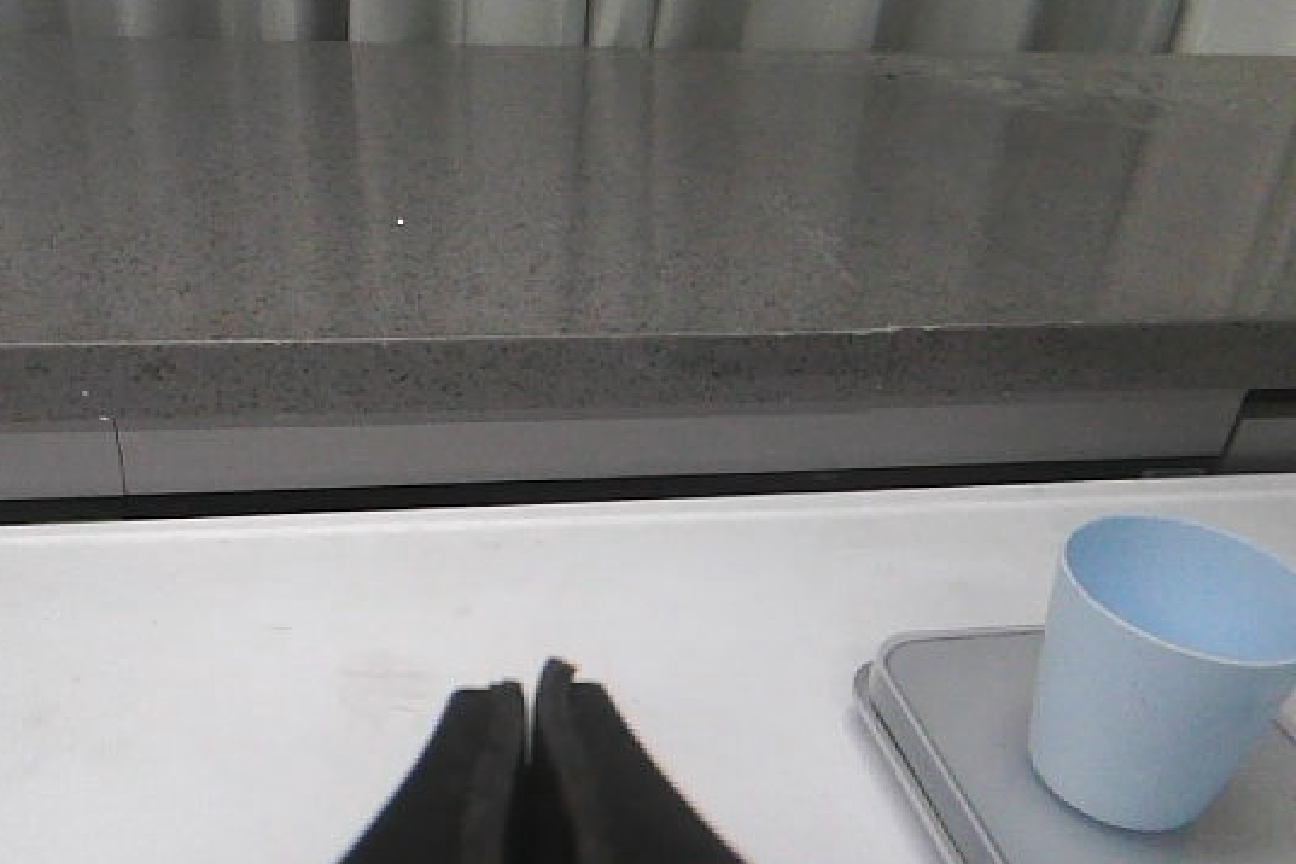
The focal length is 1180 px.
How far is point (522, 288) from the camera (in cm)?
59.8
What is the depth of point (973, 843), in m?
0.39
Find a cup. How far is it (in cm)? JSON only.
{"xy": [1186, 616], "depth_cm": 38.8}
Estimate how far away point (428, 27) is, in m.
1.08
